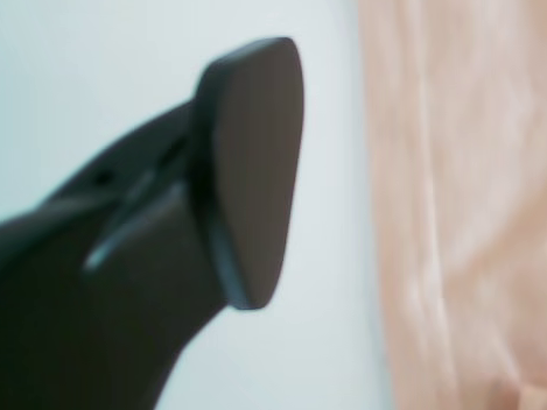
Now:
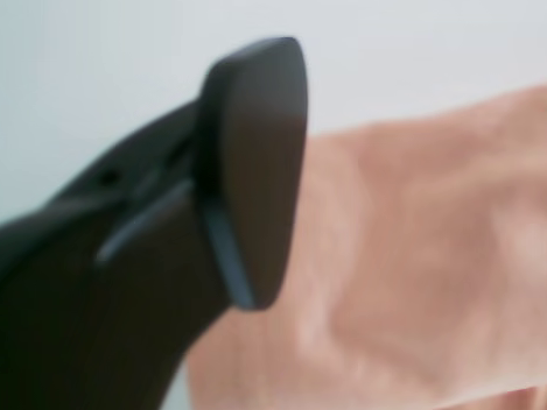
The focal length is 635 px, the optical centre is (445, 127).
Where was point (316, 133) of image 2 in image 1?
[413, 302]
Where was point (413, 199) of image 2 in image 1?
[502, 391]
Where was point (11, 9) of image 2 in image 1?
[89, 81]
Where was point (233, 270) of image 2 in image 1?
on the gripper
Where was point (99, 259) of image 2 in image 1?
on the gripper
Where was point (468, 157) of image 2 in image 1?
out of view
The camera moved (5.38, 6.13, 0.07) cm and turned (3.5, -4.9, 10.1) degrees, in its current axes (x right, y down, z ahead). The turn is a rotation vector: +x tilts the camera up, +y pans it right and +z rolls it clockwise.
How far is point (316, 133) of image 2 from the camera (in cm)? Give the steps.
Same point in image 1: (413, 302)
Lens distortion: small
Corrected for the turn = (413, 302) rotated by (-3.5, 4.9, -10.1) degrees = (502, 343)
Shift in y = 343 - 133 = 210 px
Pixels from centre = 343 - 127 = 216 px
Depth = (focal length * move down - pixels from centre * move ahead) / shift = (635 * 6.13 - 216 * 0.07) / 210 = (3892.55 - 15.12) / 210 = 3877.43 / 210 = 18.5 cm
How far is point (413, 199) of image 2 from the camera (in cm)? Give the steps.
Same point in image 1: (502, 391)
Lens distortion: small
Corrected for the turn = (502, 391) rotated by (-3.5, 4.9, -10.1) degrees = (611, 422)
Shift in y = 422 - 199 = 223 px
Pixels from centre = 422 - 127 = 295 px
Depth = (focal length * move down - pixels from centre * move ahead) / shift = (635 * 6.13 - 295 * 0.07) / 223 = (3892.55 - 20.65) / 223 = 3871.9 / 223 = 17.4 cm
